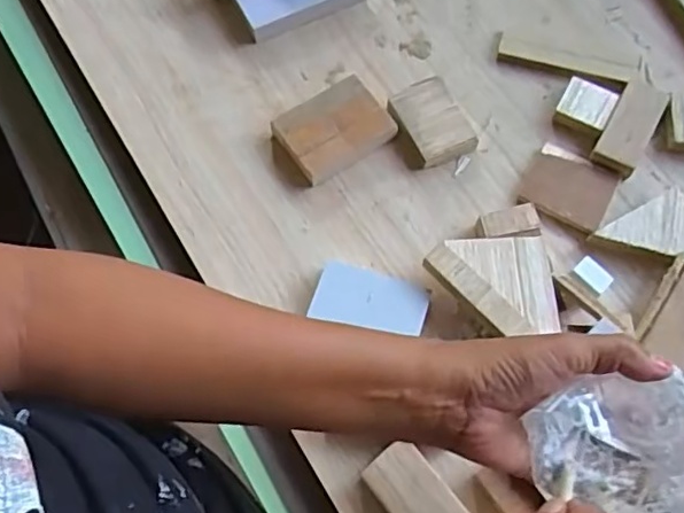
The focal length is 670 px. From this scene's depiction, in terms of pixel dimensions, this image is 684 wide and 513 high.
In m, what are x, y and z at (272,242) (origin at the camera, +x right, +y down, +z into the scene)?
(-0.053, -0.011, 0.511)

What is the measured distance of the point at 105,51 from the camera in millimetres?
565

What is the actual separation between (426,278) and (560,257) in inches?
4.03

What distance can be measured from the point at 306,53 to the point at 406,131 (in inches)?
4.61

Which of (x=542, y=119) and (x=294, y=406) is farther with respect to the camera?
(x=542, y=119)

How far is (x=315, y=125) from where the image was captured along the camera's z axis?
1.712ft

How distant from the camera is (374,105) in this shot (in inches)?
20.74

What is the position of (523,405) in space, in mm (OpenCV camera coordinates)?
(87, 71, 316)

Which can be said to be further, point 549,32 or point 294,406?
point 549,32

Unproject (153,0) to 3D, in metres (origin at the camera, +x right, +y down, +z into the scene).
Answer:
(-0.167, -0.226, 0.590)

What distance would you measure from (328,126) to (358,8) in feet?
0.440

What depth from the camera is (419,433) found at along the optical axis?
1.057 feet

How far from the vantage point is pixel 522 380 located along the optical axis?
0.312 metres

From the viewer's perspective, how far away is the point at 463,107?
54.0 centimetres

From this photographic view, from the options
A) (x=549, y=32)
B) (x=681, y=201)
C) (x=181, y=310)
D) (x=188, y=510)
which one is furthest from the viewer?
(x=549, y=32)

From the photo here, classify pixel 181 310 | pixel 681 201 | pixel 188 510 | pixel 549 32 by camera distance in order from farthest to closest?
pixel 549 32 > pixel 681 201 > pixel 181 310 > pixel 188 510

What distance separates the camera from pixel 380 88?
0.552 m

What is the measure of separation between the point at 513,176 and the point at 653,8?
21.5cm

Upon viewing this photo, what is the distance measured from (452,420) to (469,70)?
341mm

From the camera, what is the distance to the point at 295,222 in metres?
0.515

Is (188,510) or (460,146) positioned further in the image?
(460,146)

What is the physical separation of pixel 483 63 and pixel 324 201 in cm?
18.6

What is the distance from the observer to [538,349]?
0.319m
